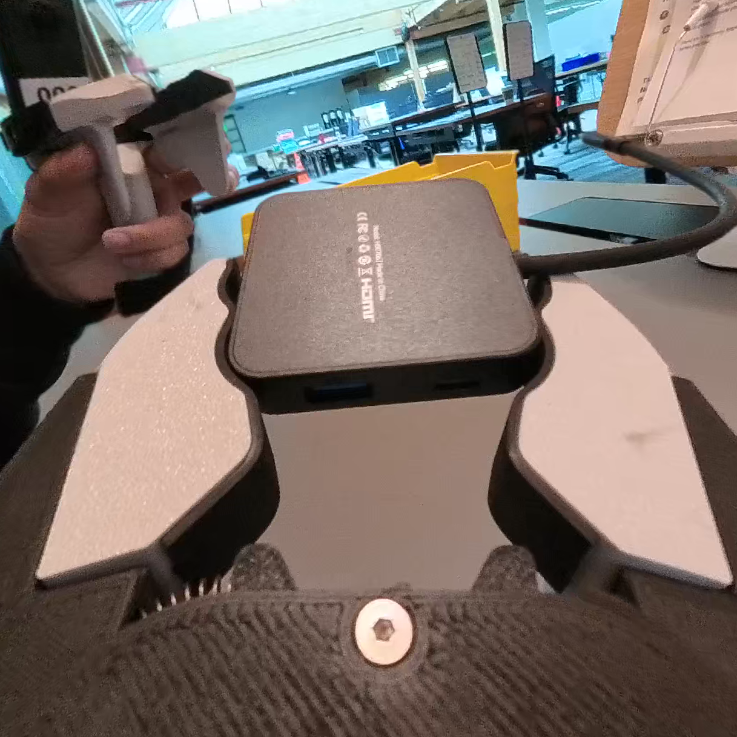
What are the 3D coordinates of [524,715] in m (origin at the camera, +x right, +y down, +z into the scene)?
(0.014, 0.030, 0.050)

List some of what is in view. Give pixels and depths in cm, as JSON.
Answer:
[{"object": "black switch", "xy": [381, 277], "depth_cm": 10.3}]

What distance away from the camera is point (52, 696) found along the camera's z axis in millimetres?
52

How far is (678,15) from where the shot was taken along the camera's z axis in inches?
11.64

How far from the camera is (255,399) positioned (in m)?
0.09

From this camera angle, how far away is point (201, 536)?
7.1 cm

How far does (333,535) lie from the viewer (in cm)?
23.7

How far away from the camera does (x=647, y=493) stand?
0.07m

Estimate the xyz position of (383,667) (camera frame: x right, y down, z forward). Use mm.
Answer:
(2, 28, 54)

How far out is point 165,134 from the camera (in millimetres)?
258

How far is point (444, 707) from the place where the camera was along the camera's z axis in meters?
0.05
